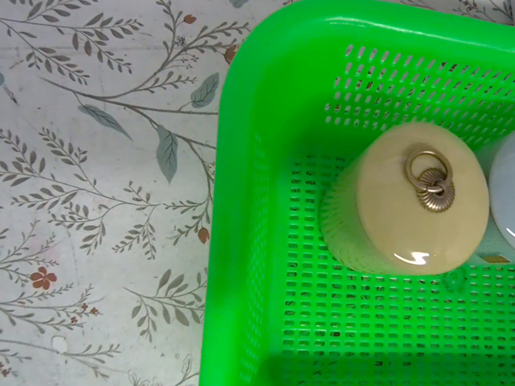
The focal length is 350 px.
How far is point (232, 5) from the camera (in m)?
0.274
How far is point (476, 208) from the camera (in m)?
0.186
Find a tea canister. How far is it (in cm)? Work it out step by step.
Position in the image: (404, 206)
Opposite edges: (401, 273), (407, 124)
Span in the image = sqrt((407 - 401)**2 + (273 - 124)**2) = 149 px
Actual span ~ 7.5 cm
Depth = focal length * actual span / span in the image = 350 * 7.5 / 149 = 17.6 cm
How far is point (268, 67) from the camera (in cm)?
17.8
